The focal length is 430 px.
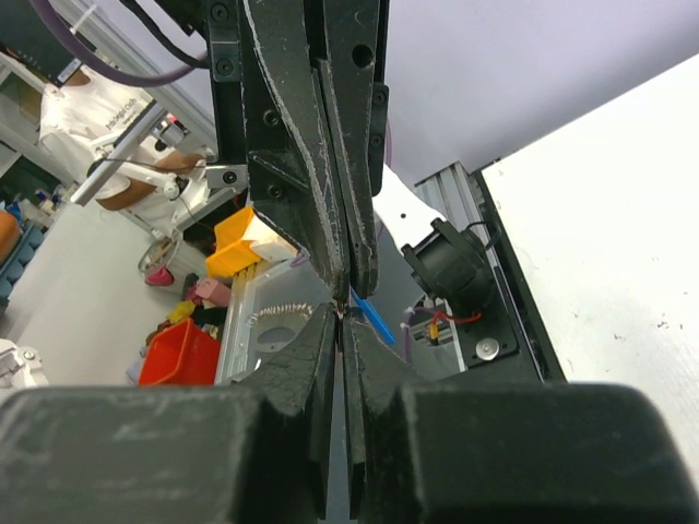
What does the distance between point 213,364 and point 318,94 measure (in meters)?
2.006

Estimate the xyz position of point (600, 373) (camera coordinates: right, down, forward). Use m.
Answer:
(0.267, 0.120, 0.449)

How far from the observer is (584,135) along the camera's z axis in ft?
2.101

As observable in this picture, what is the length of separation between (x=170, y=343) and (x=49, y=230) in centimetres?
101.2

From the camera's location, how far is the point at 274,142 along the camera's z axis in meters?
0.172

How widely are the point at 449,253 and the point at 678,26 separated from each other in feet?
1.692

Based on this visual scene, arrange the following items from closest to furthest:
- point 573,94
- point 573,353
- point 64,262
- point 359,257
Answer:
point 359,257, point 573,353, point 573,94, point 64,262

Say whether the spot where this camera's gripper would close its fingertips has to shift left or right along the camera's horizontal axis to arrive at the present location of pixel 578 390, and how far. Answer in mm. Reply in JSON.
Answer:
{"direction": "right", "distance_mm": 21}

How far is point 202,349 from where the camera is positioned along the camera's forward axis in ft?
6.444

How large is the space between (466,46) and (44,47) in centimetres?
66.5

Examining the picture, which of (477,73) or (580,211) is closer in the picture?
(580,211)

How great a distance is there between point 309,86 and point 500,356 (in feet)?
1.526

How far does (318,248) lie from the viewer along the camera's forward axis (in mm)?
139

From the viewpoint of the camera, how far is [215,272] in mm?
1035

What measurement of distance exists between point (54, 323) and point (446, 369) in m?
2.234

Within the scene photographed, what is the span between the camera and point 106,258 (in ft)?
8.303

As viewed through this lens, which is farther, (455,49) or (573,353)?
(455,49)

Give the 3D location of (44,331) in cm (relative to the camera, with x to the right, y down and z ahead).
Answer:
(-147.3, 34.5, 206.8)

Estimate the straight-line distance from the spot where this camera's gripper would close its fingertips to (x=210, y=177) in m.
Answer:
0.086

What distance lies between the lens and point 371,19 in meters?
0.147

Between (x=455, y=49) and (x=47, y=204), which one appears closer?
(x=455, y=49)

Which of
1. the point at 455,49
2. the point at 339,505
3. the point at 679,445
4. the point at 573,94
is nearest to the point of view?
the point at 679,445

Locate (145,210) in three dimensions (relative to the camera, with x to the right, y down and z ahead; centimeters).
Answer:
(-70.4, -17.6, 149.6)

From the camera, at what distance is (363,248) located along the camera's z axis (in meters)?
0.126

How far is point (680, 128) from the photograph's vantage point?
21.72 inches

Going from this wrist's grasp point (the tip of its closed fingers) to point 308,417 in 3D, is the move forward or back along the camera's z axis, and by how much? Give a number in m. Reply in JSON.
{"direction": "back", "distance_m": 0.089}

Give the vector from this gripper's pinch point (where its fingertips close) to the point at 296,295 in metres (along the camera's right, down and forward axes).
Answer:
(-0.096, 0.050, 0.697)
